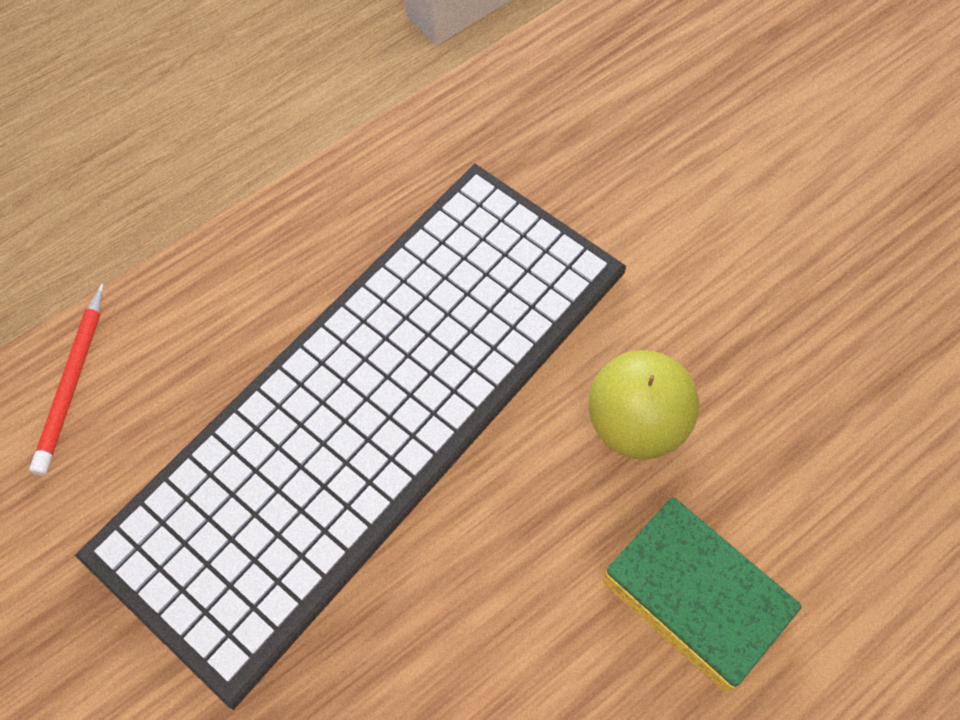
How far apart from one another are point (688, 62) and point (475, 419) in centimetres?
33.0

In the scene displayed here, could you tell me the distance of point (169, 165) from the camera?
5.575ft

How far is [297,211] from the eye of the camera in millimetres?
680

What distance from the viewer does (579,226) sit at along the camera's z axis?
2.196ft

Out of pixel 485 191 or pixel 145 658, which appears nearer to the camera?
pixel 145 658

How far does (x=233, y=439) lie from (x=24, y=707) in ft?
0.604

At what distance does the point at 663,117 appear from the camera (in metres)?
0.707

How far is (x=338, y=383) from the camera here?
60.5 cm

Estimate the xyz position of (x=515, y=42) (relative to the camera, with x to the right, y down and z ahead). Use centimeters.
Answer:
(2.7, -24.0, 74.1)

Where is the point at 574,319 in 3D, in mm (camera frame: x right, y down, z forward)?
(60, -26, 623)

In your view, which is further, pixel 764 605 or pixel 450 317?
pixel 450 317

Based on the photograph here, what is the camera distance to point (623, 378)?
558 mm

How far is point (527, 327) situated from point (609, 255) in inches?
3.04

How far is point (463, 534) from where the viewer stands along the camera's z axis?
579 millimetres

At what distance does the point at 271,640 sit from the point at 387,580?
7.2 centimetres

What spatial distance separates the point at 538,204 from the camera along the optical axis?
678mm

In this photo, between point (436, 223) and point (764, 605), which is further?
point (436, 223)

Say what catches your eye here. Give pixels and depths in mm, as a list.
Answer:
- sponge [701,594]: 531 mm
